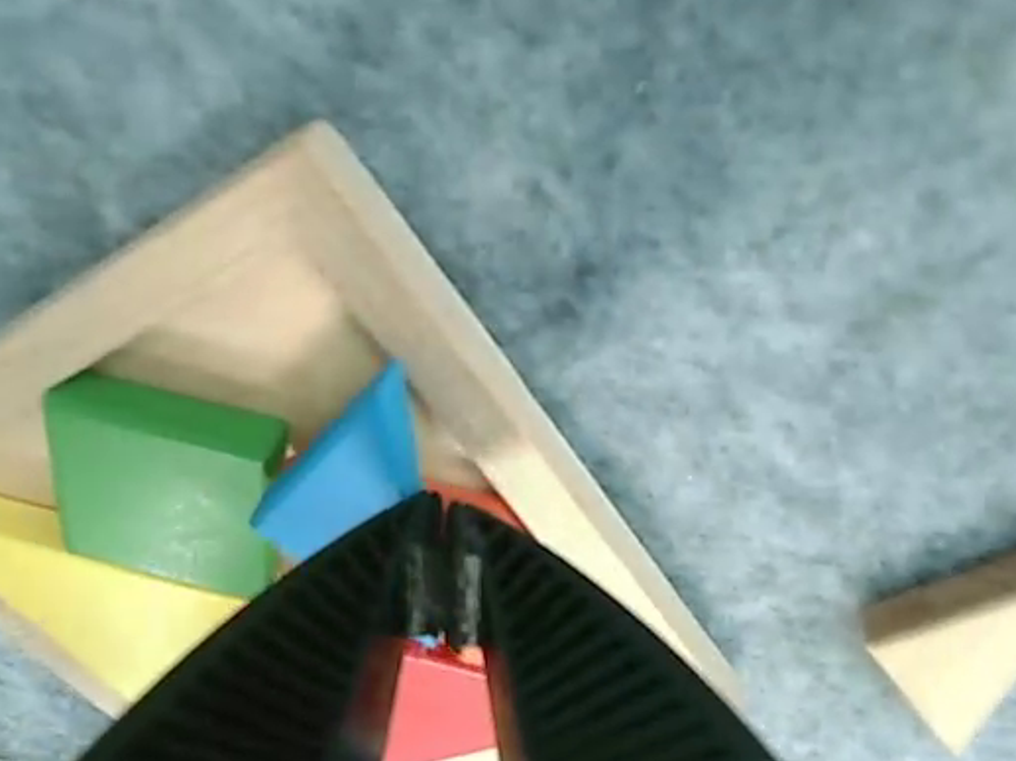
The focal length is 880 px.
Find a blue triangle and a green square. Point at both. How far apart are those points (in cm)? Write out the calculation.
Blue triangle: pixel (356, 468), depth ~ 12.3 cm
Green square: pixel (160, 472), depth ~ 13.6 cm
Gap across the image ~ 3.2 cm
Depth gap = 13.6 - 12.3 = 1.3 cm
Total distance = sqrt(gap across the image**2 + depth gap**2) = sqrt(3.2**2 + 1.3**2) = 3.5 cm
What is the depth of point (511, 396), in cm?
12.4
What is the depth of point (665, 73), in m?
0.10
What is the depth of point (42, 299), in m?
0.13
